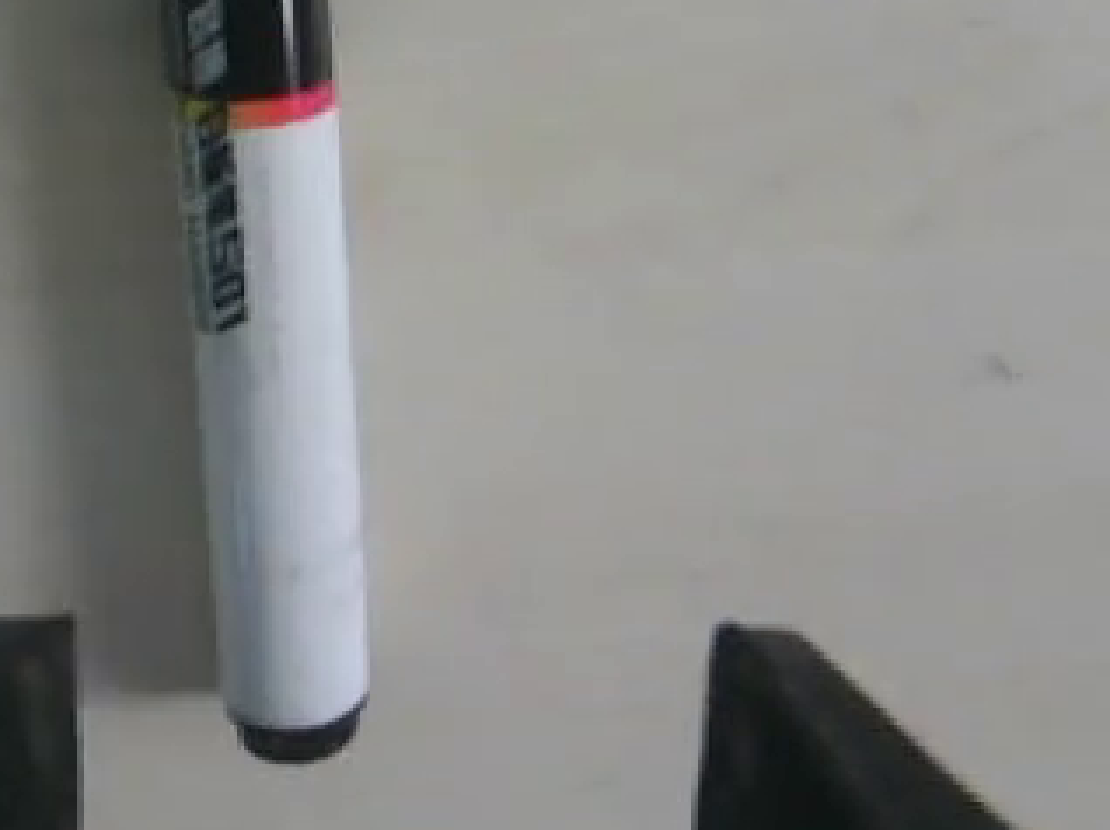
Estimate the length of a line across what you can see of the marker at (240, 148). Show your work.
True size ≈ 1.4 cm
Edge pixels: (178, 152), (335, 142)
Size in pixels = sqrt((335 - 178)^2 + (152 - 142)^2) = 157 px
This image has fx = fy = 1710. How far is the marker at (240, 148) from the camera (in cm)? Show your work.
Depth = focal length * true size / size in pixels = 1710 * 1.4 / 157 = 15.2 cm
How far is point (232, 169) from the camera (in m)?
0.148
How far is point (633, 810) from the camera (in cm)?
19.7
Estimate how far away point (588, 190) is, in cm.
16.8
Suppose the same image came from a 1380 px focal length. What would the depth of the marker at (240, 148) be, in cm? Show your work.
Depth = focal length * true size / size in pixels = 1380 * 1.4 / 157 = 12.3 cm
